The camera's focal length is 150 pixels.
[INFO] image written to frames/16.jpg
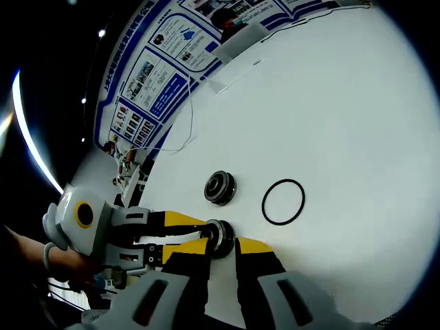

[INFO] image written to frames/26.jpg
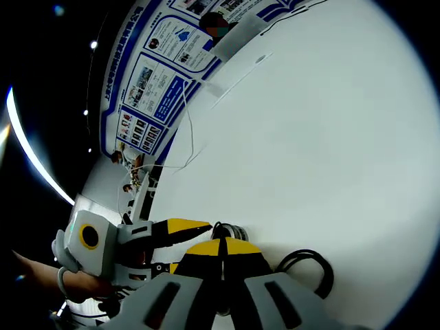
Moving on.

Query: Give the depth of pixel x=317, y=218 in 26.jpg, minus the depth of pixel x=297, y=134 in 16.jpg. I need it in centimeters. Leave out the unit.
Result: -5.8
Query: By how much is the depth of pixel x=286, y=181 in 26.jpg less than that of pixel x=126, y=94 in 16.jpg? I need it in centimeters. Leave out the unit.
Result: 193.1
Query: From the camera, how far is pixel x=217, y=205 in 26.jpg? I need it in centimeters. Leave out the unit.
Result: 20.6
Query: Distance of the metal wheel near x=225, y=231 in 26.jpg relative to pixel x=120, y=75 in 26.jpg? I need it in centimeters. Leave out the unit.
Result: 286.3
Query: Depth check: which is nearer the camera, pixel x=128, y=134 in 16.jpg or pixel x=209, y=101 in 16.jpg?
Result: pixel x=209, y=101 in 16.jpg
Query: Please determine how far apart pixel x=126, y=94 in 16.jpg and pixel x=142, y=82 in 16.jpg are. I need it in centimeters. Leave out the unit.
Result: 49.3
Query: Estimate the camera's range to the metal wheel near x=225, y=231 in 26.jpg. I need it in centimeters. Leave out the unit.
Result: 14.0
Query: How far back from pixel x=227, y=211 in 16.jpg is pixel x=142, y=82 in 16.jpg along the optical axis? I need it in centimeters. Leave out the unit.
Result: 173.7
